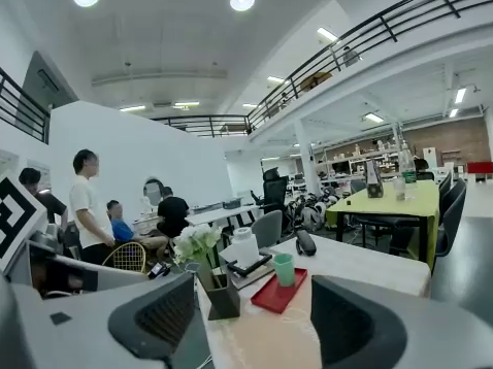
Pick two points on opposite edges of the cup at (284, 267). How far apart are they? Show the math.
True size ≈ 10.4 cm
Edges: (283, 252), (286, 285)
Size in pixels = √((286 - 283)² + (285 - 252)²) = 33 px
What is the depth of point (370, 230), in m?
1.808
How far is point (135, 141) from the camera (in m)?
2.262
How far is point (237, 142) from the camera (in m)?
4.994
